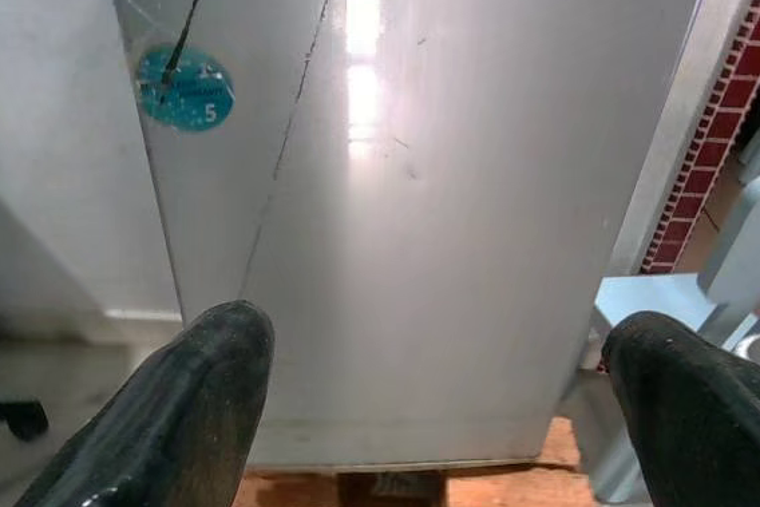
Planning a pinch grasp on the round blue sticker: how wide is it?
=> approx. 7.0 centimeters
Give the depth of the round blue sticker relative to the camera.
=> approx. 40.8 centimeters
